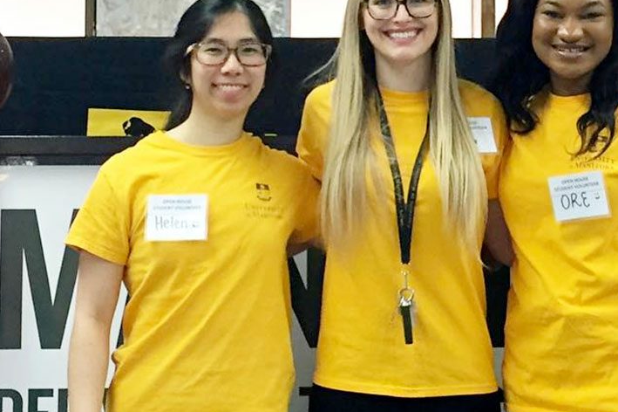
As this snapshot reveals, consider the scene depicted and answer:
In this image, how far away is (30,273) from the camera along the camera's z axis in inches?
81.2

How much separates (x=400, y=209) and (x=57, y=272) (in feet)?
3.29

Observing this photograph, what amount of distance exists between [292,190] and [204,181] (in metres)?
0.17

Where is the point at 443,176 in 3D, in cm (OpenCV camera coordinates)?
(23, -5, 141)

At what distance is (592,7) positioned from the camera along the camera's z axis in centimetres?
145

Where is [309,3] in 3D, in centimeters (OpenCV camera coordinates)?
(0, -140, 584)

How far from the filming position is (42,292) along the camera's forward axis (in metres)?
2.05

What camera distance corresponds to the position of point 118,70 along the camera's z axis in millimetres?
2381

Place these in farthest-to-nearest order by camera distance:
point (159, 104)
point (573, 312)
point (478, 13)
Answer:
point (478, 13)
point (159, 104)
point (573, 312)

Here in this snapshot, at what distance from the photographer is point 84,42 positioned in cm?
240

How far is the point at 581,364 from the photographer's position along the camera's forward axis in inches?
54.0

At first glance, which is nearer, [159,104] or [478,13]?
[159,104]

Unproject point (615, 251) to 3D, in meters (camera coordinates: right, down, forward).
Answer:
(0.52, 0.08, 1.38)

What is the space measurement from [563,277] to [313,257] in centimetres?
78

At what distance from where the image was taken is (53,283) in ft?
6.75

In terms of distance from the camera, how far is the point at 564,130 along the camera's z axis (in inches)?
57.4

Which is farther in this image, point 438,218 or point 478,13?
point 478,13

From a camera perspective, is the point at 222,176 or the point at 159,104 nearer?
the point at 222,176

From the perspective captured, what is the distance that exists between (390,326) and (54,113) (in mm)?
1388

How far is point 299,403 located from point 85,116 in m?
1.02

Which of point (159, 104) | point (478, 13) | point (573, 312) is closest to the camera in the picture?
point (573, 312)

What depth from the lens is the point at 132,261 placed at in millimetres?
1451

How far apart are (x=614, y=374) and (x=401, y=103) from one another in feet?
1.98
